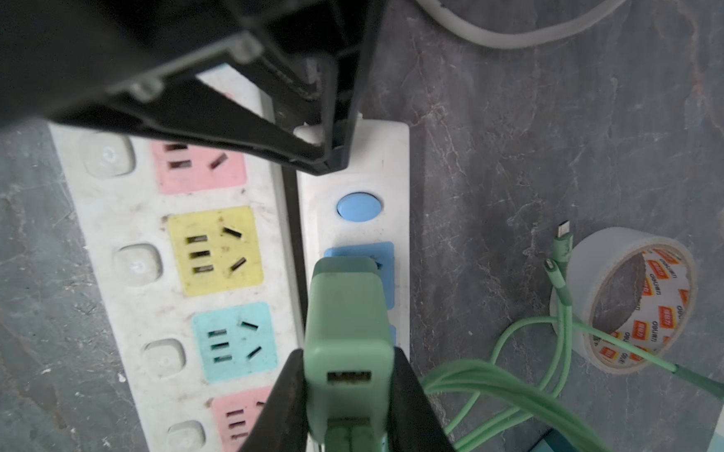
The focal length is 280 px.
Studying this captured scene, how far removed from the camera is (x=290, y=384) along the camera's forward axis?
0.08 meters

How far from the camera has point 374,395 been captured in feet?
0.28

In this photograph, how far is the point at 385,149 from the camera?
0.13 meters

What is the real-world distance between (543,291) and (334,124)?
0.20m

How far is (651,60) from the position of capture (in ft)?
0.58

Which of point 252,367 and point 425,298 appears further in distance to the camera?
point 425,298

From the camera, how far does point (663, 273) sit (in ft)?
0.68

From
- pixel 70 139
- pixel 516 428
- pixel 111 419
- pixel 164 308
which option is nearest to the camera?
pixel 70 139

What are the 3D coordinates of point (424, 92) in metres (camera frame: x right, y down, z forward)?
(0.034, -0.068, 0.151)

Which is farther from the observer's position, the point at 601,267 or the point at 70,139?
the point at 601,267

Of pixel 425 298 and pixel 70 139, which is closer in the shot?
pixel 70 139

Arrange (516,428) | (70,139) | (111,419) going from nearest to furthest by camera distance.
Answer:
(70,139) → (111,419) → (516,428)

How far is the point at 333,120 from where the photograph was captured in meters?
0.08

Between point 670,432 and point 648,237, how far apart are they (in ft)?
0.73

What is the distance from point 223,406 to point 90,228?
3.77 inches

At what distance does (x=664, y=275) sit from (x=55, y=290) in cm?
37.3

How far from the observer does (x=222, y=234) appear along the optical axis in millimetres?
117

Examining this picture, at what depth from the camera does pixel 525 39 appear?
15.3cm

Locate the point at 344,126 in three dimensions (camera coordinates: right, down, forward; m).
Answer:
(-0.006, -0.029, 0.085)

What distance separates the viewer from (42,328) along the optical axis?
0.445ft

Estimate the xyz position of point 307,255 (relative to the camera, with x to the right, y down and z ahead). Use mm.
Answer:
(-26, 13, 130)

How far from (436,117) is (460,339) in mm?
138

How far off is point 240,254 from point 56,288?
0.10 m
